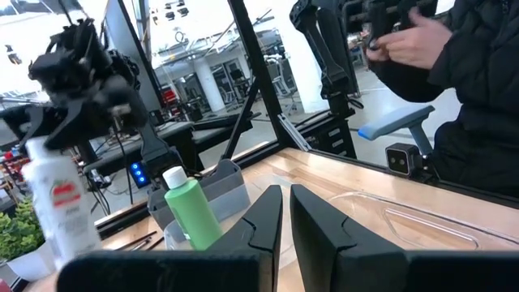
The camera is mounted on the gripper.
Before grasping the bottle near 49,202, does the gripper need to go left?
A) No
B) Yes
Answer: B
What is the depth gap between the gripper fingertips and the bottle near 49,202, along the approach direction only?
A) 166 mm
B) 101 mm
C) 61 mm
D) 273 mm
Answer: A
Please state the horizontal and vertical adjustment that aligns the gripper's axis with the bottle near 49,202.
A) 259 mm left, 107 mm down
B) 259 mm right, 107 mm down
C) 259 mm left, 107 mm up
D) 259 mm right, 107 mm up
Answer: A
